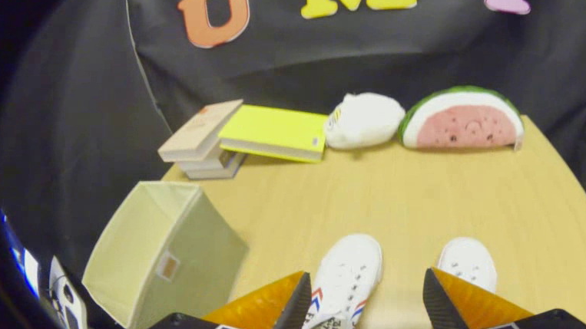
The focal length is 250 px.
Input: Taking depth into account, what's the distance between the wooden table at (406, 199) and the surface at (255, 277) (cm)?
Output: 28.8 cm.
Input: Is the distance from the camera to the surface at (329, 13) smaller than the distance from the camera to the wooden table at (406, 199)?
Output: Nope.
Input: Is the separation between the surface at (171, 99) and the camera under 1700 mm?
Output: Yep.
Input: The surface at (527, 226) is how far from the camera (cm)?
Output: 22.7 cm.
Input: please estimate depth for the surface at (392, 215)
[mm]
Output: 357 mm.
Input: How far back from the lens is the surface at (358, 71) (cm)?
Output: 65.1 cm.
